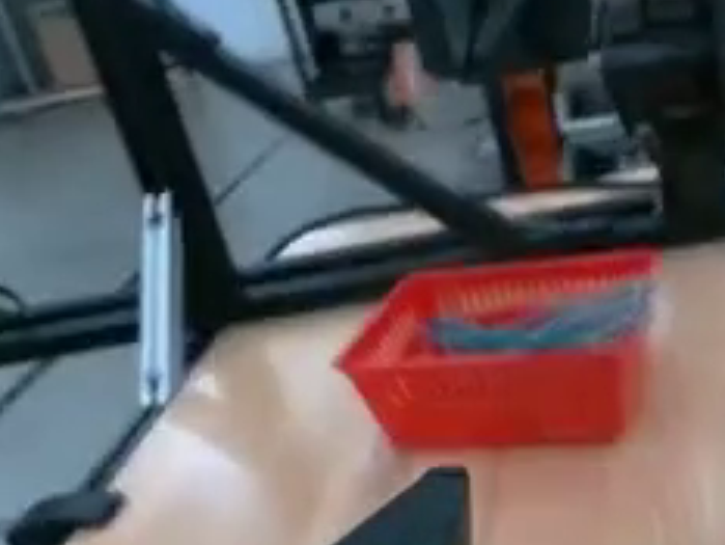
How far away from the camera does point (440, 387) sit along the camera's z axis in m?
0.503

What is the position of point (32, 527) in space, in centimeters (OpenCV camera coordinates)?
(-17.1, 13.5, 55.7)

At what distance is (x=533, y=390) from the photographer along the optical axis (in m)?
0.486

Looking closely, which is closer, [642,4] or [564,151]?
[642,4]

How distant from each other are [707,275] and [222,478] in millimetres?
321

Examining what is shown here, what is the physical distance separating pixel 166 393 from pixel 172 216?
12.9cm

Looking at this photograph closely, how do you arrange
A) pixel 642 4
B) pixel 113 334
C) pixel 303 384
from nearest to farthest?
pixel 642 4 < pixel 303 384 < pixel 113 334

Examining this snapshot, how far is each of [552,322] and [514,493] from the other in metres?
0.086

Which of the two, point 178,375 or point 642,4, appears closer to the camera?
point 642,4

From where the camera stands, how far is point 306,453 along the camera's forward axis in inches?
22.04

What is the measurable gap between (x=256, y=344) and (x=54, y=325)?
18.3 centimetres

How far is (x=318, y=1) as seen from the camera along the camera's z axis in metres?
0.465

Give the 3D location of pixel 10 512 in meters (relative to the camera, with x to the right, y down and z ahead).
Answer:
(-0.769, 0.535, 2.361)

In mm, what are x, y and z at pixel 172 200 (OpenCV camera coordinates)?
(-128, -49, 735)

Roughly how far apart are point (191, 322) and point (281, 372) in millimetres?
117

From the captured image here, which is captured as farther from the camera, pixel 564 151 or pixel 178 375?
pixel 564 151

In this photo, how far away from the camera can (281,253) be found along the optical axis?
34.36 inches

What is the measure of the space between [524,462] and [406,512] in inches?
16.22

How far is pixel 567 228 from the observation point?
693 mm

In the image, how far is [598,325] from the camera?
47.1 centimetres

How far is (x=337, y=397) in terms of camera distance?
0.616m

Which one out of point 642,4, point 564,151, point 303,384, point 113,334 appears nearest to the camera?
point 642,4

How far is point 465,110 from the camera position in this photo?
2.818 m
